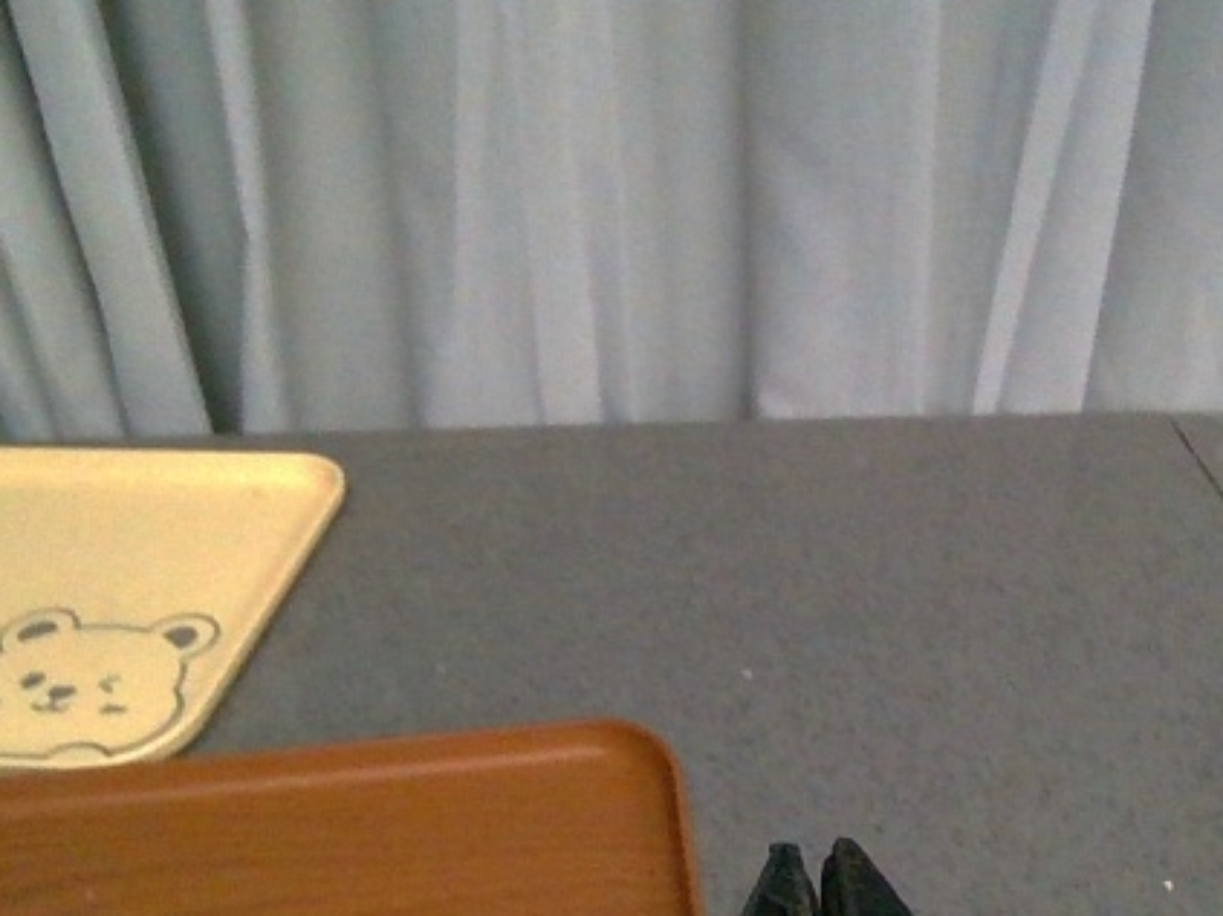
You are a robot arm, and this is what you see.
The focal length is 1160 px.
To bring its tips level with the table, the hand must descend 220 millimetres.
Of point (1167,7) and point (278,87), point (278,87) is lower.
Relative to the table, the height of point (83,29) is 210 millimetres.
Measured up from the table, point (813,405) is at 16 millimetres.
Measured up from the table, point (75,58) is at 198 millimetres.
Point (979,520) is 0 millimetres above the table.
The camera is 298 millimetres above the table.
